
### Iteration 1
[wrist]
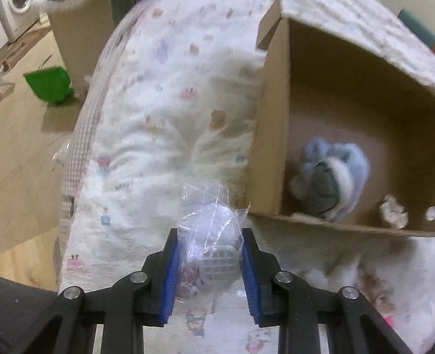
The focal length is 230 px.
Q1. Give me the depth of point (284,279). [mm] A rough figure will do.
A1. 76 mm.

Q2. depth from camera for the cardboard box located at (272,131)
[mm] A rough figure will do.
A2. 175 mm.

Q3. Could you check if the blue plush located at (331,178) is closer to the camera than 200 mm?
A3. Yes.

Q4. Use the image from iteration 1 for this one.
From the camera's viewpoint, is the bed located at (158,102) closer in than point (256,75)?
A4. Yes.

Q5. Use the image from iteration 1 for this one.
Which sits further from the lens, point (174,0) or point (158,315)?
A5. Point (174,0).


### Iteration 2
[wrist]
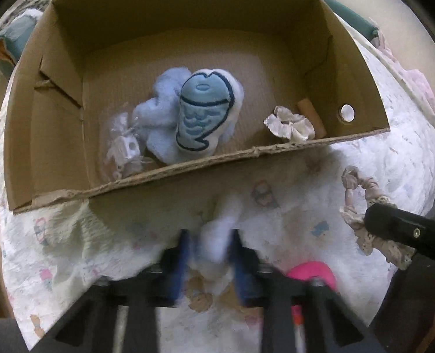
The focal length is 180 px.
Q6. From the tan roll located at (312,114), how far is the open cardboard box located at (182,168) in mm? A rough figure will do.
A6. 189 mm.


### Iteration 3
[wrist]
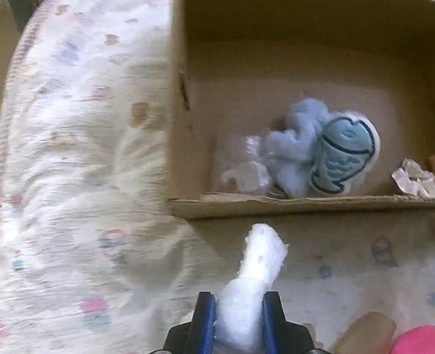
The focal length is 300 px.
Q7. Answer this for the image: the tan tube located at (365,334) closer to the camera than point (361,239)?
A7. Yes.

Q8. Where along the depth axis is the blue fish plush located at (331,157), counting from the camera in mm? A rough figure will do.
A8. 198 mm.

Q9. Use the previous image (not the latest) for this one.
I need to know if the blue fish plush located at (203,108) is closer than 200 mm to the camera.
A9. Yes.

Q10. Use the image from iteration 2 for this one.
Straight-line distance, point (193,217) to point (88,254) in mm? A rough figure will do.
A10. 95 mm.

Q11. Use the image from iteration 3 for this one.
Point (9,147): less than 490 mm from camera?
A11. Yes.

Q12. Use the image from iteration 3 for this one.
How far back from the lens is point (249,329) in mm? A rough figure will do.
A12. 99 mm.

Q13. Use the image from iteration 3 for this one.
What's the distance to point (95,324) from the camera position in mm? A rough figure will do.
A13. 177 mm.

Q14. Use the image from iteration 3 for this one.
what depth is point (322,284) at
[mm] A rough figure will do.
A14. 194 mm.

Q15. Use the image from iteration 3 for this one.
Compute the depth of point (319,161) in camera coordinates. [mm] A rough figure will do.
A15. 205 mm.

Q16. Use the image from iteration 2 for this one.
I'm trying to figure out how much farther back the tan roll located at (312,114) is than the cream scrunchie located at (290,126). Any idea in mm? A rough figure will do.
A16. 38 mm.

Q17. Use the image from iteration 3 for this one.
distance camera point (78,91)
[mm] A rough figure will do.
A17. 287 mm.

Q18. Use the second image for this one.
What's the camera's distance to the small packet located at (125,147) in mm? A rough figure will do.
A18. 123 mm.

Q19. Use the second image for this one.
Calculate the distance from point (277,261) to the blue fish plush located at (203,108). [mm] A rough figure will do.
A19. 129 mm.

